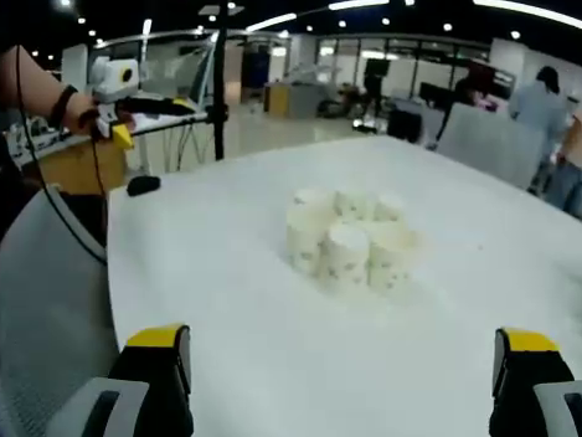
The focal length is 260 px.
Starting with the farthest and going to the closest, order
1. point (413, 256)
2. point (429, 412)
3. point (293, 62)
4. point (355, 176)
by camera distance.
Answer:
1. point (293, 62)
2. point (355, 176)
3. point (413, 256)
4. point (429, 412)

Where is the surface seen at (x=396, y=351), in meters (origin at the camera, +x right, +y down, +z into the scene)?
(0.117, 0.158, 0.262)

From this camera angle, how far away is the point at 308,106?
490.3cm

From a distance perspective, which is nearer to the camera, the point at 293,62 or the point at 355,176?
the point at 355,176

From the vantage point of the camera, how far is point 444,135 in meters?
1.004

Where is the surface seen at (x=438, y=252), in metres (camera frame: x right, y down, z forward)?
(0.266, 0.064, 0.423)

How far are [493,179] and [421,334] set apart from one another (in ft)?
2.912

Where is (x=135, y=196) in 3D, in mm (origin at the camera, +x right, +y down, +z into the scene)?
(-400, -52, 587)

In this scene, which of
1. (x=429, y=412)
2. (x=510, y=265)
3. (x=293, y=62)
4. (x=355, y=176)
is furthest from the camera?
(x=293, y=62)

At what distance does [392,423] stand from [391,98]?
5.152 m

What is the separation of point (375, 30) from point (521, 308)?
20.396ft

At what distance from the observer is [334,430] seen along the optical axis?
188 millimetres

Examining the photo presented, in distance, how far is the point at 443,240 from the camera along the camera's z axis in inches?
18.02

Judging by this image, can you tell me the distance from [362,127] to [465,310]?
4.762m

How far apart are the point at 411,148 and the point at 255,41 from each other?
561.0cm

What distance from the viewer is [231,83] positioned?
17.186 ft

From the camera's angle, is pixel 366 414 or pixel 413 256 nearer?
pixel 366 414

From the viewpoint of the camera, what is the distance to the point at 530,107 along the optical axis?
128.2 centimetres

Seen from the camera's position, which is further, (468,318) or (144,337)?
(468,318)

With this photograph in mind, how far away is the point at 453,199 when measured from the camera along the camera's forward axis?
0.627 m

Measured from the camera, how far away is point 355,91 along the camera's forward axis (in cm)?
480.1

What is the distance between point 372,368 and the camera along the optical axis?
0.247 meters

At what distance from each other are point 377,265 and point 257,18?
655.9 centimetres
